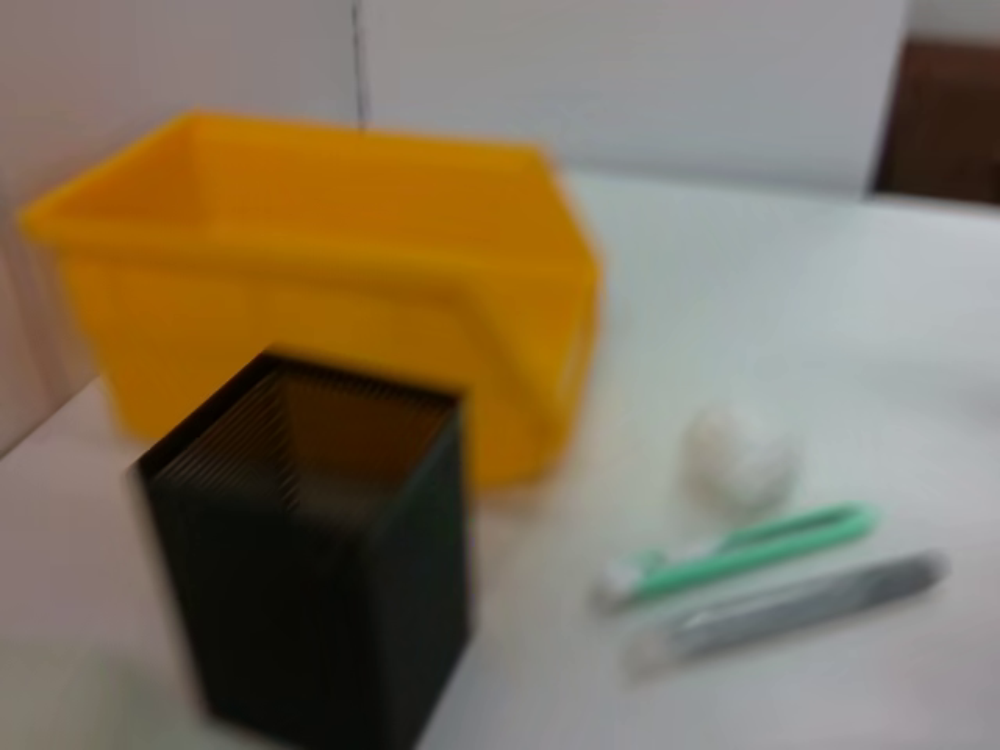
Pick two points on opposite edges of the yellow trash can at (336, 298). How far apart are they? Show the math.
True size ≈ 23.6 cm
Edge pixels: (60, 269), (593, 325)
Size in the image = √((593 - 60)² + (325 - 269)²) = 536 px
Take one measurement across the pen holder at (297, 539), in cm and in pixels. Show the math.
True size ≈ 9.1 cm
Edge pixels: (164, 557), (464, 548)
Size in the image = √((464 - 164)² + (557 - 548)²) = 300 px
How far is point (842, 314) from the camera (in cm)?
56.2
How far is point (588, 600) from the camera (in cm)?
36.5
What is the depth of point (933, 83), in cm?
229.3
